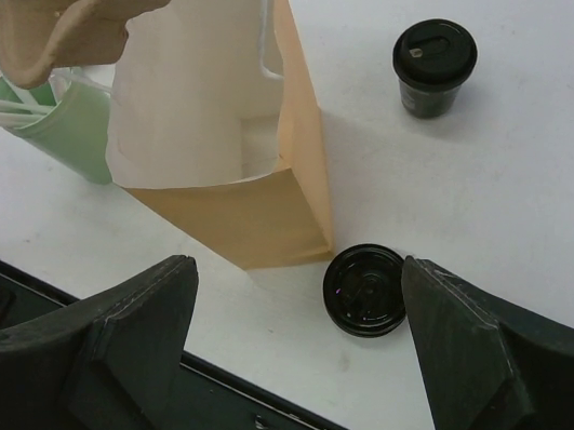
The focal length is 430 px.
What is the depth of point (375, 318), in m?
0.414
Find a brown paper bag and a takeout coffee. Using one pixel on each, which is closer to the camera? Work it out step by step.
Brown paper bag: pixel (269, 213), depth ~ 32.6 cm
Takeout coffee: pixel (435, 62), depth ~ 44.2 cm
Depths: 32.6 < 44.2
Closer to the camera: brown paper bag
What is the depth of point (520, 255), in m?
0.453
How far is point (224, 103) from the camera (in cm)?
51.5
